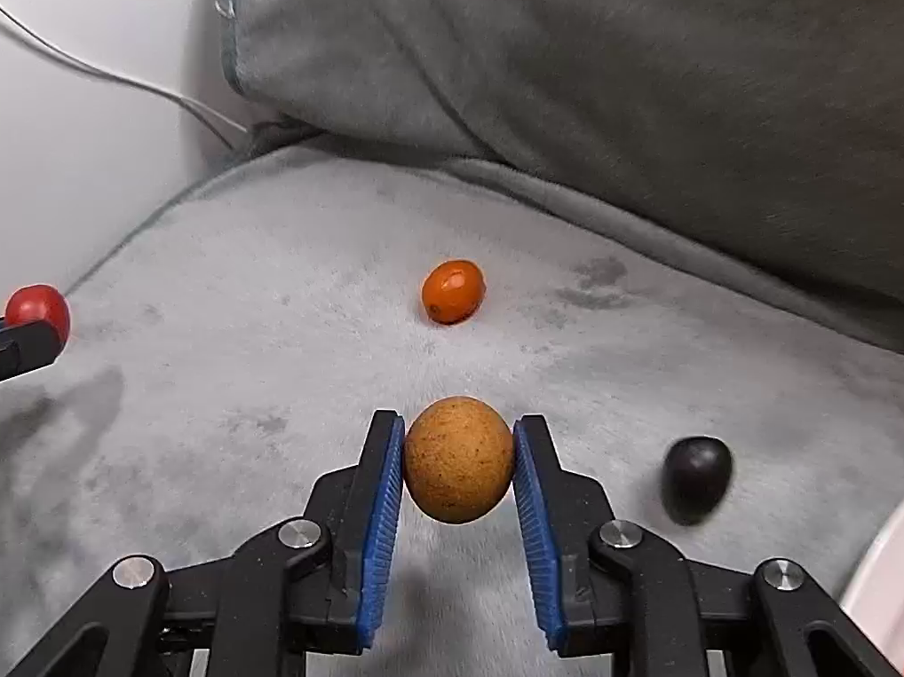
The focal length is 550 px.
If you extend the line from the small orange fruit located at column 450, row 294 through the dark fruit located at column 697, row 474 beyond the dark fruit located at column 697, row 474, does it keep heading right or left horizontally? right
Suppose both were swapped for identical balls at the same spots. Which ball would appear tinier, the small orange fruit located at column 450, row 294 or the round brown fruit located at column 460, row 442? the small orange fruit
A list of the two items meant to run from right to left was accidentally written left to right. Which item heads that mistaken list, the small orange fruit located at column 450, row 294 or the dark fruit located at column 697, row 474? the small orange fruit
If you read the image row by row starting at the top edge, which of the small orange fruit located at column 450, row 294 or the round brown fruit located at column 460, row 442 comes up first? the small orange fruit
